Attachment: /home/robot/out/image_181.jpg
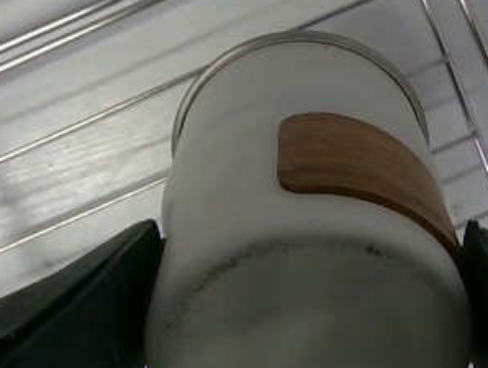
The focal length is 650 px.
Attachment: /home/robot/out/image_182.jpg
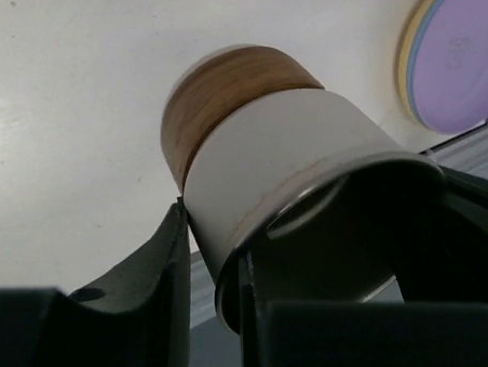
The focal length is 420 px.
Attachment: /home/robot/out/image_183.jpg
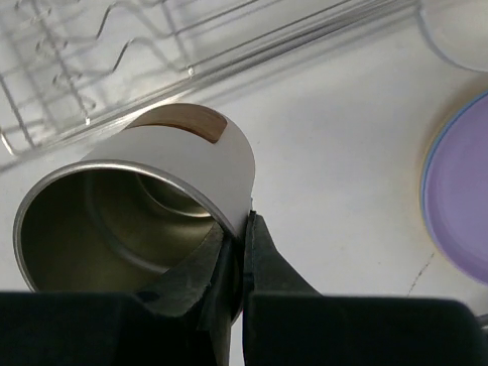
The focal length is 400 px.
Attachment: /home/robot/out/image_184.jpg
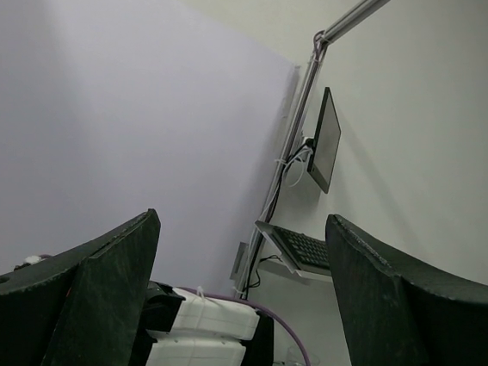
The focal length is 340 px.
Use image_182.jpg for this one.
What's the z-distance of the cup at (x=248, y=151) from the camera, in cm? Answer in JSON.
{"answer_cm": 12.0}
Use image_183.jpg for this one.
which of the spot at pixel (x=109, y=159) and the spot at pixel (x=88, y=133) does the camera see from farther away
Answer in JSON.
{"answer": "spot at pixel (x=88, y=133)"}
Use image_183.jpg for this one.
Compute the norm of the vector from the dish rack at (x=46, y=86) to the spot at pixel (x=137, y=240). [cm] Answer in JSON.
{"answer_cm": 28.8}
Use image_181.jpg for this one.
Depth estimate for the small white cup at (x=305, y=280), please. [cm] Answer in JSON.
{"answer_cm": 11.2}
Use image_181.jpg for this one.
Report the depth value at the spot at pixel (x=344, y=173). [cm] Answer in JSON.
{"answer_cm": 11.9}
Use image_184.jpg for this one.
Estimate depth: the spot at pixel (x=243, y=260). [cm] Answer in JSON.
{"answer_cm": 90.9}
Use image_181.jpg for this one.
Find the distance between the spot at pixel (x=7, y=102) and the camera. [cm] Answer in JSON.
{"answer_cm": 25.7}
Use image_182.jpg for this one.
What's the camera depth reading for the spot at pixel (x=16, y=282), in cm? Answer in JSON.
{"answer_cm": 38.7}
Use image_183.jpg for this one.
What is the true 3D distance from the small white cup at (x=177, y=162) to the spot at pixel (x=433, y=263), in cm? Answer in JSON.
{"answer_cm": 36.6}
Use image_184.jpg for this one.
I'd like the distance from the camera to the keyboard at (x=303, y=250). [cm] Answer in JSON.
{"answer_cm": 81.6}
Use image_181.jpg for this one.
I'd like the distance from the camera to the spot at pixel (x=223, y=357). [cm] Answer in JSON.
{"answer_cm": 11.9}
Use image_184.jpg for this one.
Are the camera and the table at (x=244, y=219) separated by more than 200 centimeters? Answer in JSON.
{"answer": false}
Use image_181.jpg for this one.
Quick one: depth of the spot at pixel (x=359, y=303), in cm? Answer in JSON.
{"answer_cm": 11.3}
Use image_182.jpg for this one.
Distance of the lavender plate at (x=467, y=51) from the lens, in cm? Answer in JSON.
{"answer_cm": 53.6}
